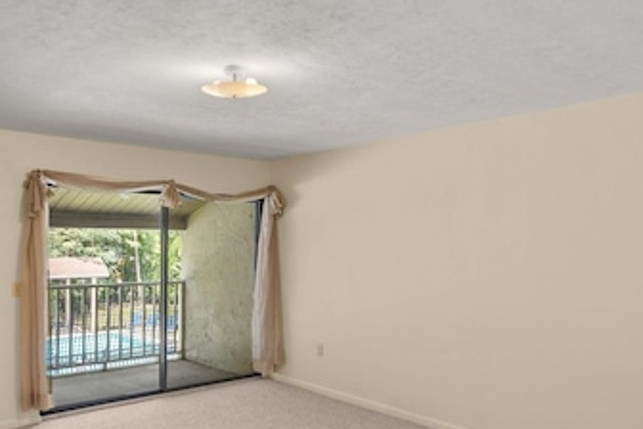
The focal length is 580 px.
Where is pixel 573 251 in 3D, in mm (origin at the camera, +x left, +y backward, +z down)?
(-1538, -3573, 236)

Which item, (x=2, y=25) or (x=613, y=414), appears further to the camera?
(x=613, y=414)

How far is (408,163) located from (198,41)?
2481 mm

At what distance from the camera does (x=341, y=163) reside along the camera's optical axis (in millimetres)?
5175

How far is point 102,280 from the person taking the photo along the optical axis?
6452 millimetres

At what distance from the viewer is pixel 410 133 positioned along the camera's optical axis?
4.49 meters

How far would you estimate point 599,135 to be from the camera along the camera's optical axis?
348cm

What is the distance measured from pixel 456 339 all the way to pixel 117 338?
13.2 ft

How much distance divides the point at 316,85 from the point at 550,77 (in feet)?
3.92

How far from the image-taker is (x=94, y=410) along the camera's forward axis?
4.67m

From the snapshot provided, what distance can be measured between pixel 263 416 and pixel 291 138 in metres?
2.21

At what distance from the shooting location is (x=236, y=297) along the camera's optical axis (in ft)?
20.9

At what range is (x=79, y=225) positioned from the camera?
626 cm

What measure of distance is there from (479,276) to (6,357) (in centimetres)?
352

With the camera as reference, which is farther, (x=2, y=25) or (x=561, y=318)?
(x=561, y=318)

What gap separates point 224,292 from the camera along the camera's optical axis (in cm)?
653

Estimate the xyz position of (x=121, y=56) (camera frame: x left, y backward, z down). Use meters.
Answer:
(0.90, -2.65, -0.70)

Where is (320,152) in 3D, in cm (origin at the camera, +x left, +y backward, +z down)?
(1, -538, -56)

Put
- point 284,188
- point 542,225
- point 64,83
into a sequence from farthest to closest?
1. point 284,188
2. point 542,225
3. point 64,83

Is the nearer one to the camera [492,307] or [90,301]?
[492,307]

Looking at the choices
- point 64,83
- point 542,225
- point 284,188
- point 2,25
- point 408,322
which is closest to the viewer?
point 2,25

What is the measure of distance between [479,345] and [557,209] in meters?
1.08

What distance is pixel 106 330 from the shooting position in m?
6.34
